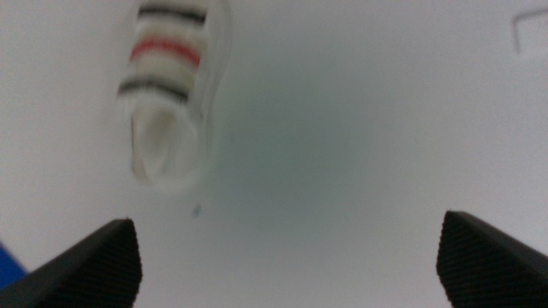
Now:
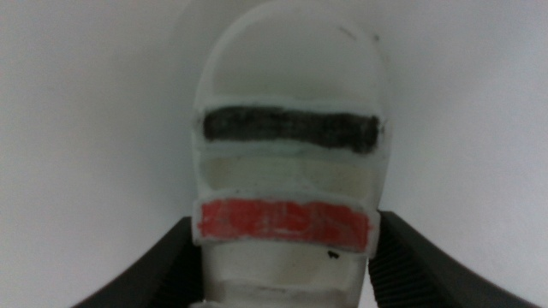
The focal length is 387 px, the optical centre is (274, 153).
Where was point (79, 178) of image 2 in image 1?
[87, 86]
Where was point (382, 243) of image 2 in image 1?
on the gripper
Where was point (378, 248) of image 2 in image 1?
on the gripper
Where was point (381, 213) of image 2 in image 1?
on the gripper
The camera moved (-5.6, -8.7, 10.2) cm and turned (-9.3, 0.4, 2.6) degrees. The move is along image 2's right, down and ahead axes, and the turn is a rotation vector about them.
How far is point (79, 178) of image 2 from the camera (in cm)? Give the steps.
In image 1: (87, 86)
Lens distortion: small
With the camera's turn undone = (87, 86) rotated by (9.3, -0.4, -2.6) degrees = (71, 28)
Parallax in y = 28 - 178 = -150 px
Pixels from centre = 28 - 153 = -125 px
Depth = (focal length * move down - pixels from centre * move ahead) / parallax = (387 * (-8.7) - (-125) * 10.2) / (-150) = (-3366.9 - (-1275)) / (-150) = -2091.9 / (-150) = 13.9 cm
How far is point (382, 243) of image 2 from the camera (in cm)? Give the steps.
In image 1: it moves with the camera, so can't triangulate
Depth by eye: about 10.8 cm
